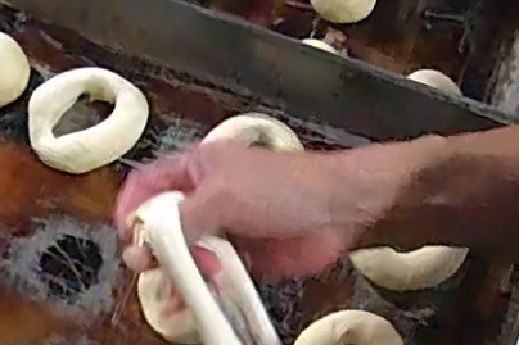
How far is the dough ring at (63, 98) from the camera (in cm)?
55.6
